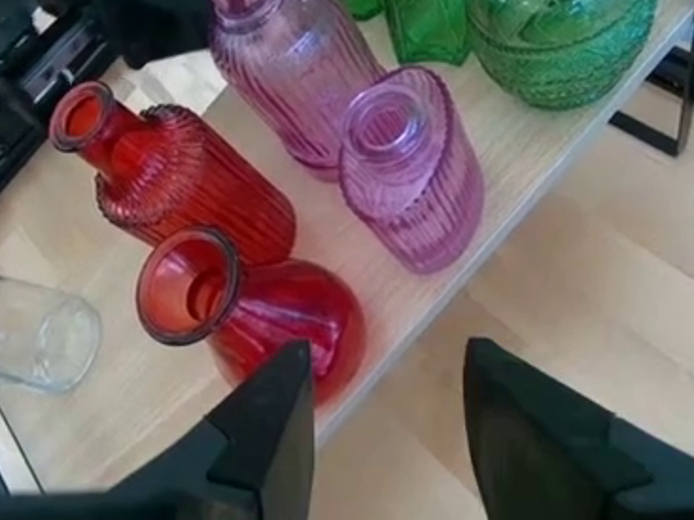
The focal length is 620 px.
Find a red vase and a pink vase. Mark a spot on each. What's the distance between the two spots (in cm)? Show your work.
Red vase: pixel (178, 182), depth ≈ 24.6 cm
Pink vase: pixel (409, 161), depth ≈ 22.6 cm
Gap across the image ≈ 9.0 cm
Depth gap = 24.6 − 22.6 = 2.0 cm
Total distance = √(gap across the image² + depth gap²) = √(9.0² + 2.0²) = 9.2 cm
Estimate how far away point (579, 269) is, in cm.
40.1
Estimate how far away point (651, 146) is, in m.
0.41
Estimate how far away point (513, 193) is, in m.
0.28
